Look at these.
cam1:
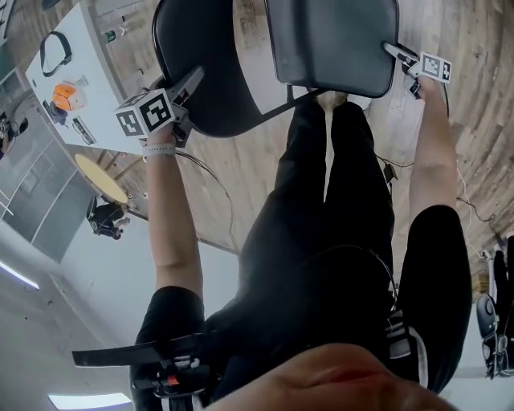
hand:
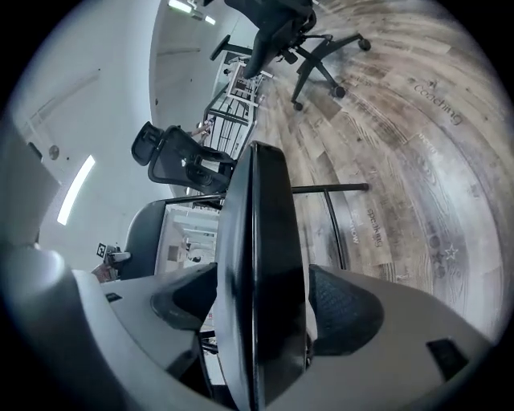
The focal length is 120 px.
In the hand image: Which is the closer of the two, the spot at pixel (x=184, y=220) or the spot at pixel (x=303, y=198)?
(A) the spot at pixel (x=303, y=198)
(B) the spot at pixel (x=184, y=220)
A

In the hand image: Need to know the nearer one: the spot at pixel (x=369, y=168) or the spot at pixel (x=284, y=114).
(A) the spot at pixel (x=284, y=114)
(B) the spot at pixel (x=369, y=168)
B

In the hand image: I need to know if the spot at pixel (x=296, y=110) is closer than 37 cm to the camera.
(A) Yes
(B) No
B

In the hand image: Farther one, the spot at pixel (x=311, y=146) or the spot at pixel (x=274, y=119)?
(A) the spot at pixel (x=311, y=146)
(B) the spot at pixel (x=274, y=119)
B

